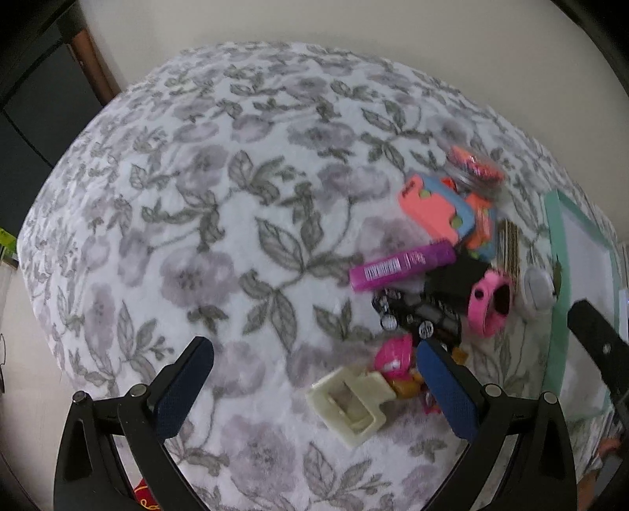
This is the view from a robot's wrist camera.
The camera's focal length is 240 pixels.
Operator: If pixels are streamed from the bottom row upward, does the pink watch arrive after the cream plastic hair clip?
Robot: yes
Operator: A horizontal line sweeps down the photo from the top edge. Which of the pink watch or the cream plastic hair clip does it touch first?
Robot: the pink watch
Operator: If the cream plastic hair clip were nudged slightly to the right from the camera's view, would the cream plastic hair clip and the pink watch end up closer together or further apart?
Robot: closer together
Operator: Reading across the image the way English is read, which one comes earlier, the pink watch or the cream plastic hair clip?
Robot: the cream plastic hair clip
